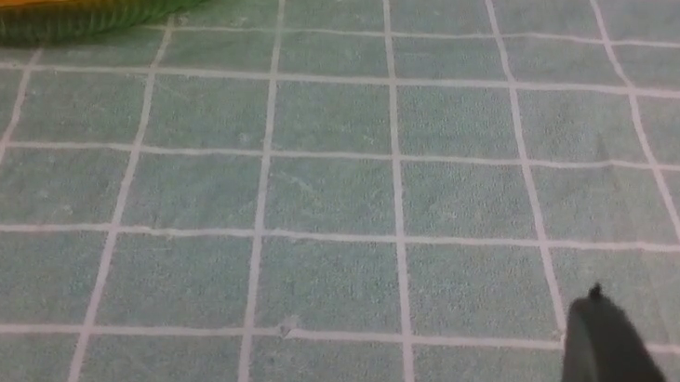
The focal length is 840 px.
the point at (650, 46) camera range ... 0.371 metres.
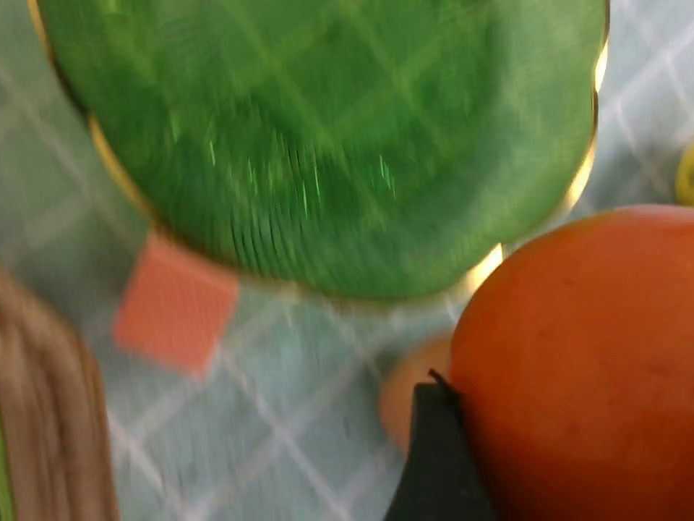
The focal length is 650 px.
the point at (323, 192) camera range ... 0.294 metres.
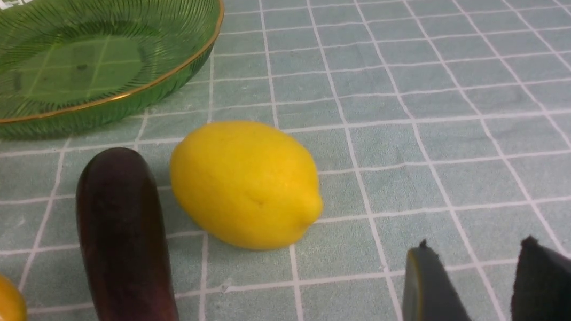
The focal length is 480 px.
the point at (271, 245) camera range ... 0.251 metres.
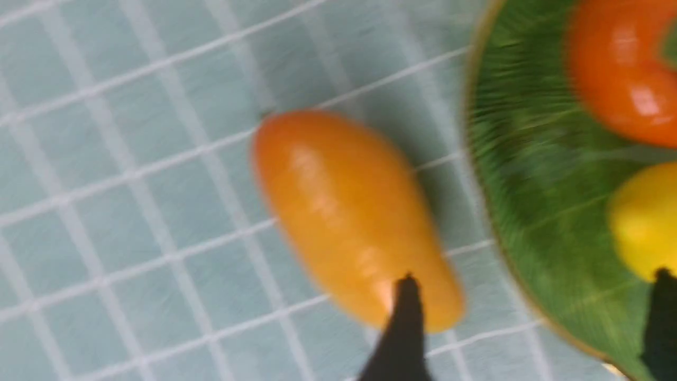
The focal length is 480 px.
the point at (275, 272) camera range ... 0.260 metres.
